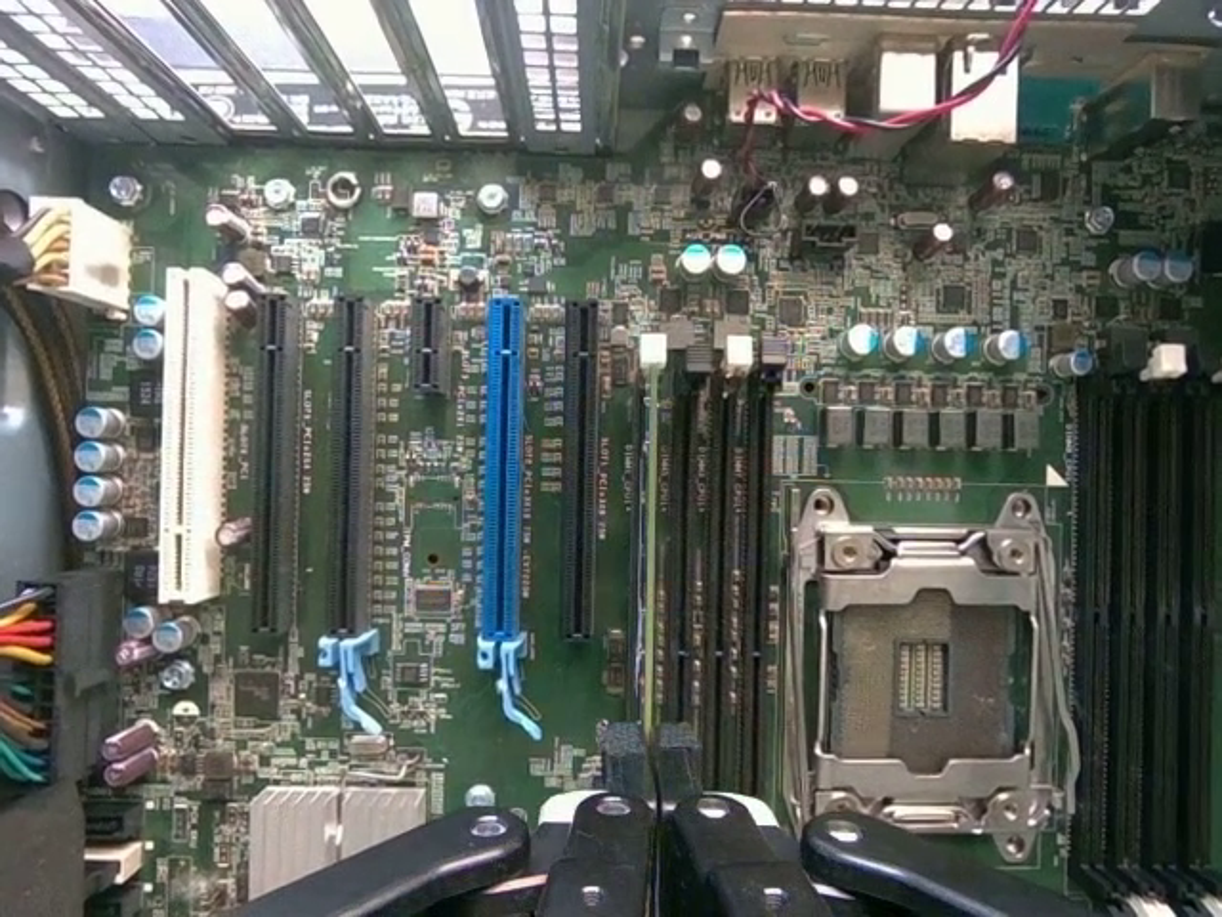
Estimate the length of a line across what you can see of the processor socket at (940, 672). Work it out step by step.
Actual size: about 7.0 cm
Edge pixels: (817, 681), (1063, 664)
Apparent size = sqrt((1063 - 817)^2 + (681 - 664)^2) = 247 px
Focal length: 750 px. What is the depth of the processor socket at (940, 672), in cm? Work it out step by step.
Distance = focal length * actual size / apparent size = 750 * 7.0 / 247 = 21.3 cm
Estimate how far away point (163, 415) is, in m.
0.19
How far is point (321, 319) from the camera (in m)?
0.21
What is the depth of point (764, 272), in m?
0.21
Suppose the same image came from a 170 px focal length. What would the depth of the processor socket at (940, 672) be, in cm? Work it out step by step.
Distance = focal length * actual size / apparent size = 170 * 7.0 / 247 = 4.8 cm
